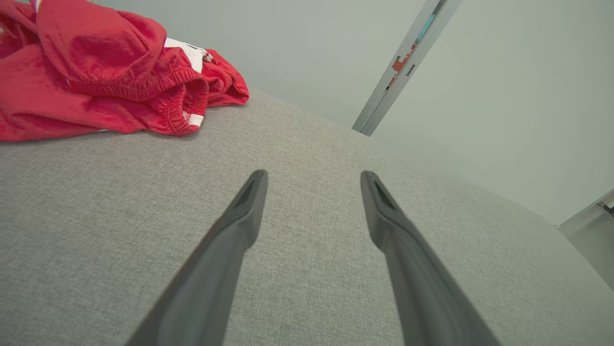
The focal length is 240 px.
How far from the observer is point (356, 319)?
193 mm

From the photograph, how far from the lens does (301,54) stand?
67.9 centimetres

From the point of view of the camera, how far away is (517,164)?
2.684ft

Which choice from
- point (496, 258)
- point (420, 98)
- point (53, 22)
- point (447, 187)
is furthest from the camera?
point (420, 98)

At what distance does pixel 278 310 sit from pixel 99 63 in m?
0.270

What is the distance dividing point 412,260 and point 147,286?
17.6cm

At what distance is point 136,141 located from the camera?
238 millimetres

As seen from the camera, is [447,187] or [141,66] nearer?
[141,66]

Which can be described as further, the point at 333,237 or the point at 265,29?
the point at 265,29

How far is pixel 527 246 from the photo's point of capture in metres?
0.392

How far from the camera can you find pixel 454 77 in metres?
0.677

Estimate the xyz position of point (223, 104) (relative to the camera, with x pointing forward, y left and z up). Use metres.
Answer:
(0.341, 0.121, 0.089)

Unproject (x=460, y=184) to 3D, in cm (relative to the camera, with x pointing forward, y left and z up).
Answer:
(48.5, -32.1, -4.0)

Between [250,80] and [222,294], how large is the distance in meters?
0.752

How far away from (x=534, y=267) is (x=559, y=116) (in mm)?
653

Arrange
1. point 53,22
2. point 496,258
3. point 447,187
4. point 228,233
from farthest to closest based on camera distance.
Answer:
point 447,187 → point 496,258 → point 53,22 → point 228,233

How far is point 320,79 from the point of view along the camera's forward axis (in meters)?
0.716

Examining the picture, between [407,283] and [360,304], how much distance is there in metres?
0.168

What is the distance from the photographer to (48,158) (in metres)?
0.191

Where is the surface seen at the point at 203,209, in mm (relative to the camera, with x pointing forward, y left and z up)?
(210, 93, -39)

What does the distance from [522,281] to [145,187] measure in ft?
1.557

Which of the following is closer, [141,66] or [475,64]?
[141,66]

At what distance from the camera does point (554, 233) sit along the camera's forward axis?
0.527 m
